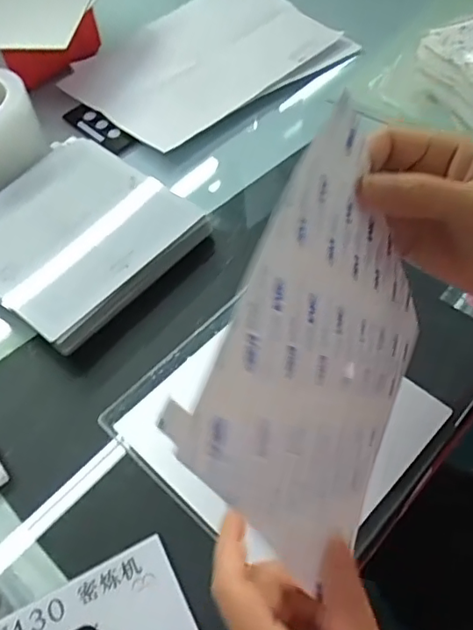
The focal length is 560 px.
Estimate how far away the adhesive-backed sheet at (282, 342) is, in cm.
26.2
